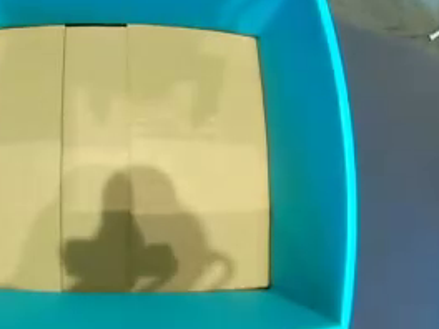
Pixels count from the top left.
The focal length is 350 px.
I need to know which is nearer the camera, point column 177, row 18 or point column 408, row 301. Format: JSON
Answer:
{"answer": "point column 177, row 18"}
Along the viewing direction, how far away is the bare cardboard floor at column 97, row 160 in centimetres? Format: JSON
Answer:
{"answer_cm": 32.5}
Which is the closer of the two, point column 109, row 125 or point column 260, row 90? Format: JSON
Answer:
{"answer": "point column 109, row 125"}
is point column 183, row 30 further away than 70 cm from cam
Format: JSON
Answer:
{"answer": false}
